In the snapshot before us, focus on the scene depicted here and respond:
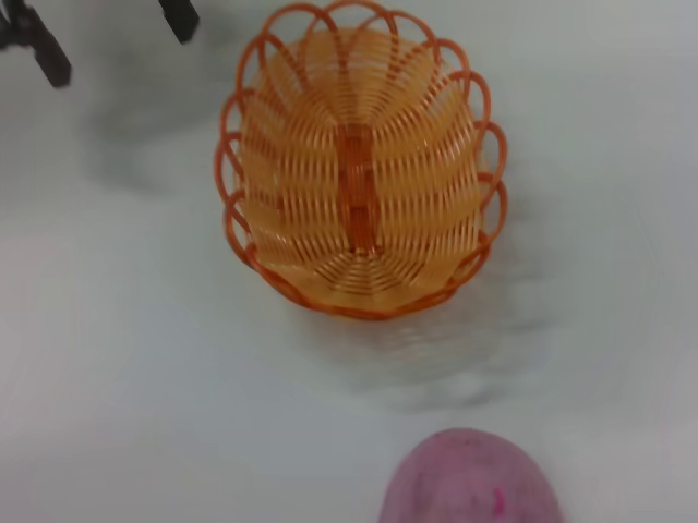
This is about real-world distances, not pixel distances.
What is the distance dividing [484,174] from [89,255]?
188mm

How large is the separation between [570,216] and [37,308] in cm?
25.6

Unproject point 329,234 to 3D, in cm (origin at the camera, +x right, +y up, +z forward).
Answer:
(-1.2, 1.4, 31.0)

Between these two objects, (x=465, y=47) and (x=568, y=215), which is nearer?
(x=568, y=215)

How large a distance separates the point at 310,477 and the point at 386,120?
180 mm

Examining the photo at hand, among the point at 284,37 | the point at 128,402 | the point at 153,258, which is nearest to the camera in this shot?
the point at 128,402

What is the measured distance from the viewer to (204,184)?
33.7 centimetres

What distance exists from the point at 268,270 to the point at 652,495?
17.8 cm

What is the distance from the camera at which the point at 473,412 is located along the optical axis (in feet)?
0.921

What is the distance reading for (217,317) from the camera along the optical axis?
11.82 inches

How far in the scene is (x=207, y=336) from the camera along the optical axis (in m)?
0.296

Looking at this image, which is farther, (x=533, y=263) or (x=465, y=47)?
(x=465, y=47)

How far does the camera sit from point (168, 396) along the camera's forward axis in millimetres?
282

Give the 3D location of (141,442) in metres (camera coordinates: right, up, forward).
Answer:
(-0.088, -0.073, 0.272)

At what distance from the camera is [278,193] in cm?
31.2

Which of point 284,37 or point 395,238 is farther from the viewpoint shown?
point 284,37

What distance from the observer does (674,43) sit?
0.391 m

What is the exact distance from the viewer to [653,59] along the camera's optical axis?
1.261ft

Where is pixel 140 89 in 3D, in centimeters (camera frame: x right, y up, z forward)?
(-11.9, 9.6, 36.7)

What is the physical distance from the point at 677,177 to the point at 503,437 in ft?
0.563

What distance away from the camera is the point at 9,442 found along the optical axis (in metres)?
0.271

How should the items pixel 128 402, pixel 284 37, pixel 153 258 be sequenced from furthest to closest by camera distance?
pixel 284 37
pixel 153 258
pixel 128 402

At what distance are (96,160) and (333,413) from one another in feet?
0.596
